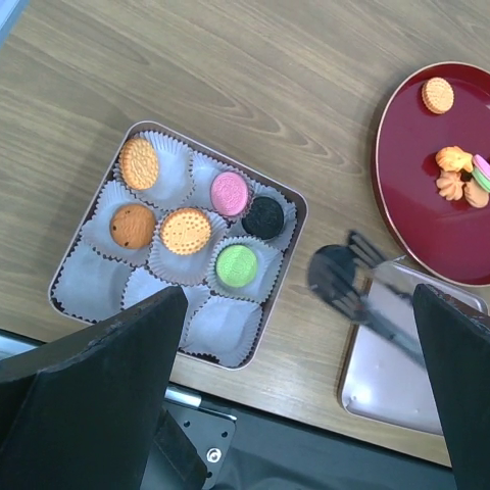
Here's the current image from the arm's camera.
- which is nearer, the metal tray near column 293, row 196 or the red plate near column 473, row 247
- The metal tray
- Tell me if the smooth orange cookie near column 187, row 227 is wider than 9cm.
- No
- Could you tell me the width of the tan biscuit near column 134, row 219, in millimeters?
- About 40mm
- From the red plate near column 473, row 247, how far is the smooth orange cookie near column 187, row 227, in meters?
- About 0.380m
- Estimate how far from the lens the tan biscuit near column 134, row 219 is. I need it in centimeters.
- About 38.0cm
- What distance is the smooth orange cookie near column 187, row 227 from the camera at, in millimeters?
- About 381mm
